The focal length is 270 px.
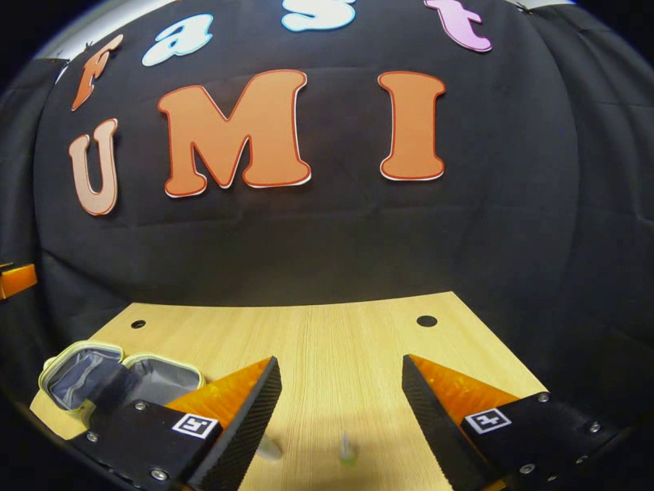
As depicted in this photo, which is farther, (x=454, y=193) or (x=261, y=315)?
(x=261, y=315)

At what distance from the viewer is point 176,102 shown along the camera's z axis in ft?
1.45

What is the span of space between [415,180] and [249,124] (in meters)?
0.40

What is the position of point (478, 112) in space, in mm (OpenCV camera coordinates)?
(377, -382, 488)

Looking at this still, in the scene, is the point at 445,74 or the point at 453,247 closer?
the point at 445,74

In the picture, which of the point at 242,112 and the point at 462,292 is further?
the point at 462,292

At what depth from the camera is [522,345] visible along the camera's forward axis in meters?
0.59

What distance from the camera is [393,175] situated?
55.9 centimetres

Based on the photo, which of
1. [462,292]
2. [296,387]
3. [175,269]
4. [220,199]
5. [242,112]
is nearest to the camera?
[296,387]

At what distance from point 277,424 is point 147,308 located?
0.65 m

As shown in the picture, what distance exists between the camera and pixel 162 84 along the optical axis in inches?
16.26

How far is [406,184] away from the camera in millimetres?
569

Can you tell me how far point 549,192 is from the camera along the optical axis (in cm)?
50.6

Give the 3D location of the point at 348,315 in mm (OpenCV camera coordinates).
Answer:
(57, 207, 656)

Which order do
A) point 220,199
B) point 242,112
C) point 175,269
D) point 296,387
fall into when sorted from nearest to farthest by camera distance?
point 296,387 → point 242,112 → point 220,199 → point 175,269

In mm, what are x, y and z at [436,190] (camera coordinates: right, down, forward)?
(267, -152, 578)

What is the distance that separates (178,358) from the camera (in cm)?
48.4

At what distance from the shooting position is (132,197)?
539mm

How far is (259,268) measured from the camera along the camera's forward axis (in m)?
0.65

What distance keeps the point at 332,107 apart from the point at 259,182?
24.7 centimetres

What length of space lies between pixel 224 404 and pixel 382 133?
1.913 ft

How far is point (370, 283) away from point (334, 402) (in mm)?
382

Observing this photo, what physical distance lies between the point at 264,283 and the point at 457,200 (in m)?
0.56
